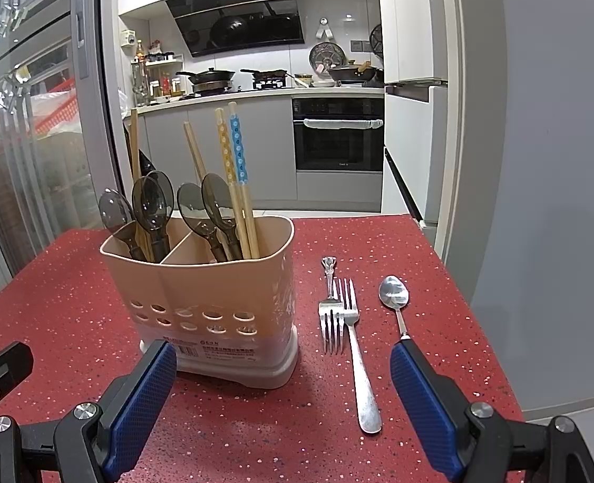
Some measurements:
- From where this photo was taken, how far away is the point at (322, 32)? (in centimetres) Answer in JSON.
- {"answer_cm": 197.8}
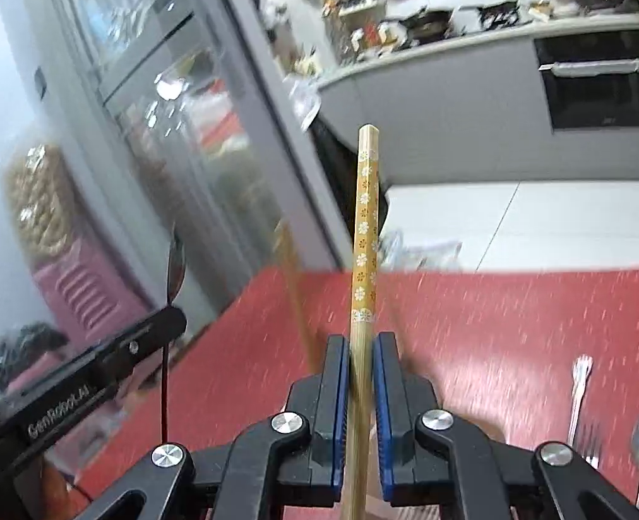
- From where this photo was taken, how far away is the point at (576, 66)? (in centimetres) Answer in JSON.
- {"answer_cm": 122.5}
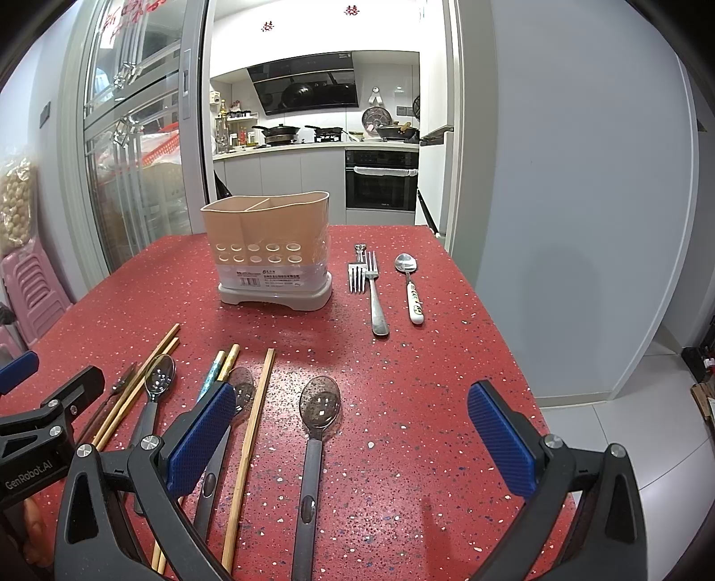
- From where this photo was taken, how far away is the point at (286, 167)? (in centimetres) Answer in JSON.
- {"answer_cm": 188.0}
